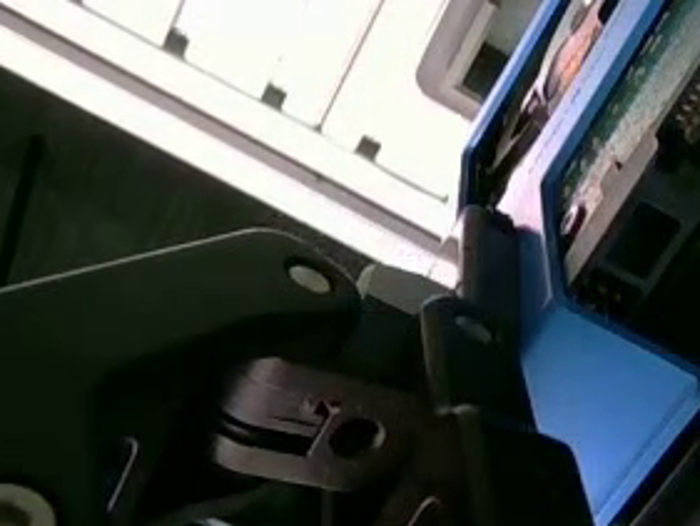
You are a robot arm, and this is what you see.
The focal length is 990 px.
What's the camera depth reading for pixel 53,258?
139.7 centimetres.
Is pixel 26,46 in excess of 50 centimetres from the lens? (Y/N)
N.
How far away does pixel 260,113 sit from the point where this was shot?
39.8 centimetres.
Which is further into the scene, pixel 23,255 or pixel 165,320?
Pixel 23,255.
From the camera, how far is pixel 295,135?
40.0 centimetres.
